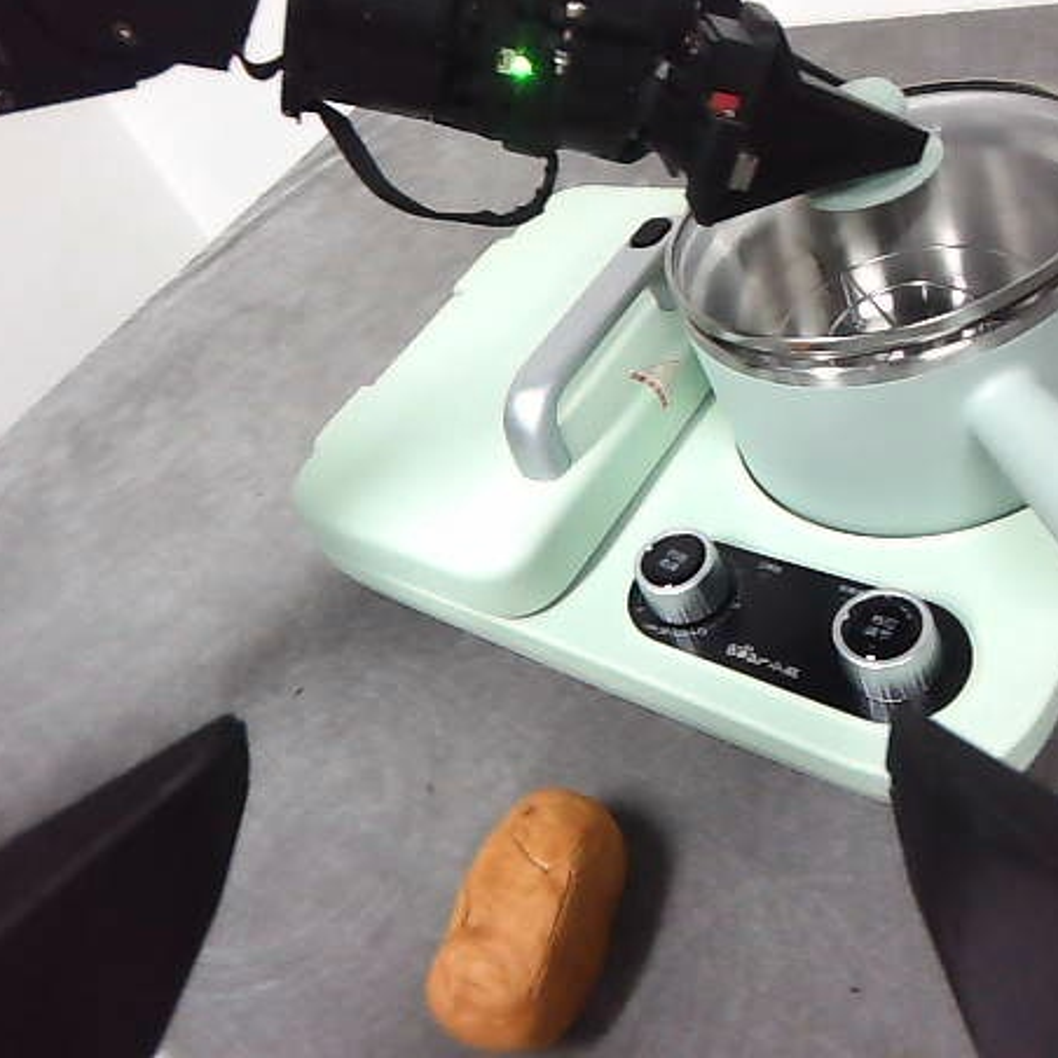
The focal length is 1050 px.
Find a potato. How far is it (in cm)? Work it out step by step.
Position in the image: (530, 921)
Edge pixels: (459, 894), (608, 950)
Size in the image = √((608 - 459)² + (950 - 894)²) = 159 px
Real size ≈ 5.9 cm
Depth = focal length · real size / size in the image = 1050 · 5.9 / 159 = 39.0 cm
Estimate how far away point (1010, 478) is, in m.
0.33
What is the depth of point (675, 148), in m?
0.35
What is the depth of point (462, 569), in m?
0.44
